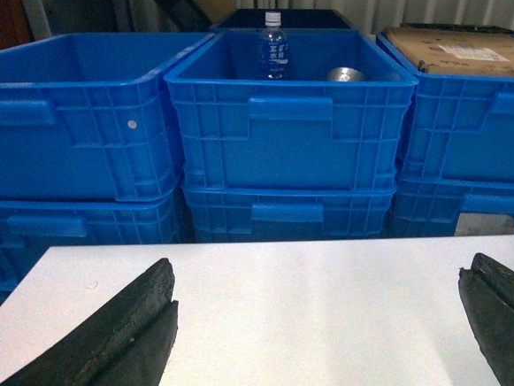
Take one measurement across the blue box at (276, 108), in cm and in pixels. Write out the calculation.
Actual span ≈ 29.1 cm
Opposite edges: (175, 107), (405, 111)
Span in the image = √((405 − 175)² + (111 − 107)²) = 230 px
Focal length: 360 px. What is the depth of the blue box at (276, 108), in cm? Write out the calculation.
Depth = focal length × actual span ÷ span in the image = 360 × 29.1 ÷ 230 = 45.5 cm
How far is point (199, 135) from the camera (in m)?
0.467
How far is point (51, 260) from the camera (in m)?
0.466
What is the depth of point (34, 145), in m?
0.440
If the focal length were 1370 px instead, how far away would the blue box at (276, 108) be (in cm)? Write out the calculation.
Depth = focal length × actual span ÷ span in the image = 1370 × 29.1 ÷ 230 = 173.3 cm
